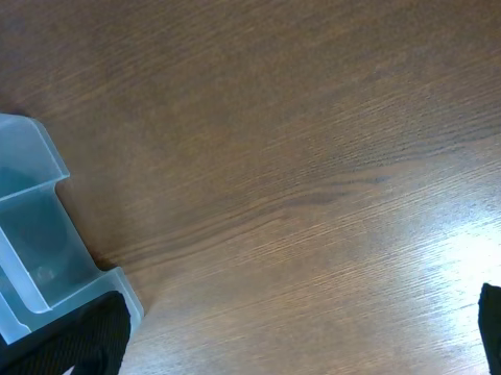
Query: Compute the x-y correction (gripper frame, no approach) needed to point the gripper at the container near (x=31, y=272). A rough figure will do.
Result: Left: 20 cm / down: 10 cm.
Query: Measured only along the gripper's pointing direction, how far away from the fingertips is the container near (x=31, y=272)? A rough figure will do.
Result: 14 cm.
